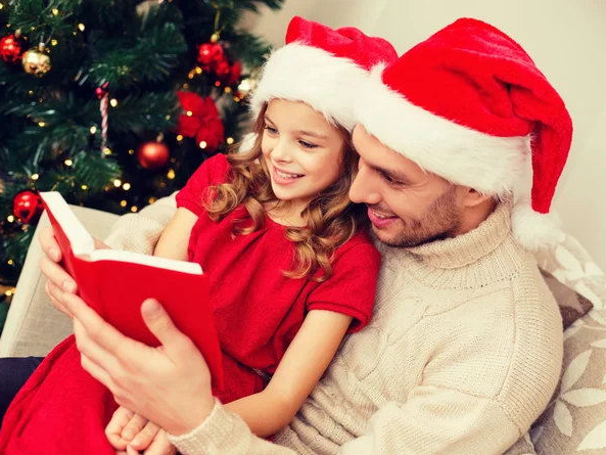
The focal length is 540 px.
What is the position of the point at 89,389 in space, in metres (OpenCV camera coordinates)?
(-0.42, 0.32, 1.04)

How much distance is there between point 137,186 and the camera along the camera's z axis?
2.02 m

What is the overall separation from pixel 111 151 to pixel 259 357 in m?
1.03

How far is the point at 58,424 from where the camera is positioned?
3.18 ft

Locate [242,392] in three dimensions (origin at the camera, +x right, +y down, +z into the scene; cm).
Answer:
(-13, 36, 119)

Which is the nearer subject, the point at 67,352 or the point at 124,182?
the point at 67,352

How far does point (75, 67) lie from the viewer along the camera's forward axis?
5.64ft

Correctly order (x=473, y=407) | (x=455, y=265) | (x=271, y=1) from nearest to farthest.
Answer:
(x=473, y=407) → (x=455, y=265) → (x=271, y=1)

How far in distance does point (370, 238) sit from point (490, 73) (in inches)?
20.3

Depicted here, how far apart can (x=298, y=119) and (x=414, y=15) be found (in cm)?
89

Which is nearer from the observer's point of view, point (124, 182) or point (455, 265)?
point (455, 265)

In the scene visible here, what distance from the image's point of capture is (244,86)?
189 cm

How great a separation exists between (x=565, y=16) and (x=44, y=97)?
162 cm

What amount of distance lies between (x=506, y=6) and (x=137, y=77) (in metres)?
1.14

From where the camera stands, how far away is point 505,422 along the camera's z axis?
0.95 metres

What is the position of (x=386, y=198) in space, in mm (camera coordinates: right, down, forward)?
(173, -59, 1102)

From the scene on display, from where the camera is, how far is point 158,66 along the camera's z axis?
5.48ft

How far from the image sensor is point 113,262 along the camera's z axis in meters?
0.67

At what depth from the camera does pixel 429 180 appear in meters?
1.06

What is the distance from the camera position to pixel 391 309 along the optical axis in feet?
3.88

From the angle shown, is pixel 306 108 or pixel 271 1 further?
pixel 271 1

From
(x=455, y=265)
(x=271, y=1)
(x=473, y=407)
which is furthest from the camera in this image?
(x=271, y=1)

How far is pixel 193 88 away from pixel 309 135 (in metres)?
0.90
